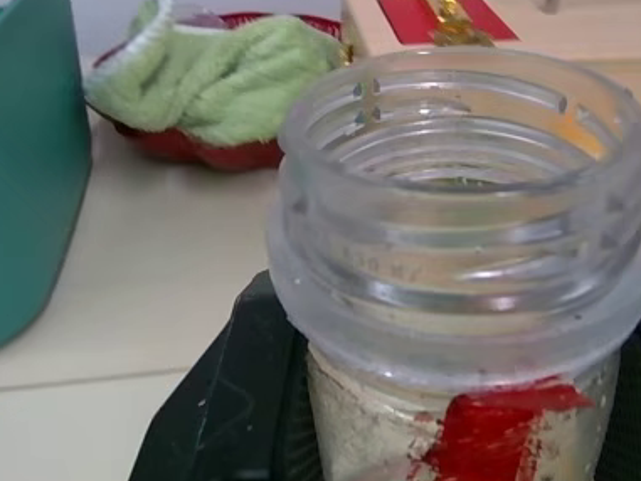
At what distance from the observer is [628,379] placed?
0.07 m

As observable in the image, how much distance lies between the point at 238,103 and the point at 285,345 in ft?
1.19

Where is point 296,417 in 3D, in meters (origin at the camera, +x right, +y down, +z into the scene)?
(-0.002, 0.017, 0.064)

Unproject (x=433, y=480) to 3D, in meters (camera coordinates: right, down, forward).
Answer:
(0.011, 0.023, 0.065)

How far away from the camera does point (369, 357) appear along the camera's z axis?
0.202ft

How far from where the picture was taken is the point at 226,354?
0.225ft

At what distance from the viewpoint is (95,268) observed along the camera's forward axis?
39.6 centimetres

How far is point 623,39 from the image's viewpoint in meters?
0.32

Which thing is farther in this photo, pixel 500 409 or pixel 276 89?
pixel 276 89

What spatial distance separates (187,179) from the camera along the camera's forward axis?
1.542 ft

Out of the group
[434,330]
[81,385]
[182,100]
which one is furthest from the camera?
[182,100]

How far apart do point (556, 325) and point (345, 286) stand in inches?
0.77

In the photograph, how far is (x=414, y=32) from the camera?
1.090 feet

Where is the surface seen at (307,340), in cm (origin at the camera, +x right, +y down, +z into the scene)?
(-0.1, 1.0, 7.1)

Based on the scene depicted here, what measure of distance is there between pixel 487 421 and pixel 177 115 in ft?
1.24

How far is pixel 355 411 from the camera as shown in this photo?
6.6 centimetres

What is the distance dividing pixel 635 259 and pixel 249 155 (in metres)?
0.36

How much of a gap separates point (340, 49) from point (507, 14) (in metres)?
0.10

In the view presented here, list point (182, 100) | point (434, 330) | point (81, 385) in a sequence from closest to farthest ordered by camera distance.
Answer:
point (434, 330) → point (81, 385) → point (182, 100)

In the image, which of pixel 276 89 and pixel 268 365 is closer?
pixel 268 365

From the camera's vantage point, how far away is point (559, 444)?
0.212 feet

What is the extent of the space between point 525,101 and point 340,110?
21 mm

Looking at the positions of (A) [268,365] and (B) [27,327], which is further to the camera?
(B) [27,327]
